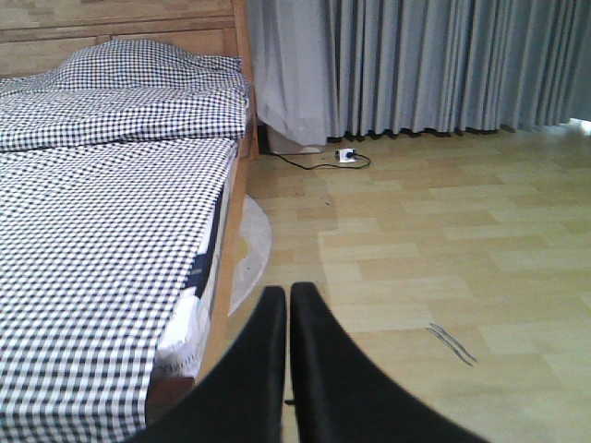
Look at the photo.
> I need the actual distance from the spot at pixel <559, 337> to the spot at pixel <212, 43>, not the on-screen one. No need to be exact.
2.0 metres
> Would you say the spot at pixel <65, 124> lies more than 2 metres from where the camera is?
no
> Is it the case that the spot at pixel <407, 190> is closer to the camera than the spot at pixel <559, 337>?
no
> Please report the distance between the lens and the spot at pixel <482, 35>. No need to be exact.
2.7 metres
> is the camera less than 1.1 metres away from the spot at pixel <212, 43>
no
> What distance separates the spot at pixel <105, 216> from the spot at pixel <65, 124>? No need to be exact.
0.7 metres
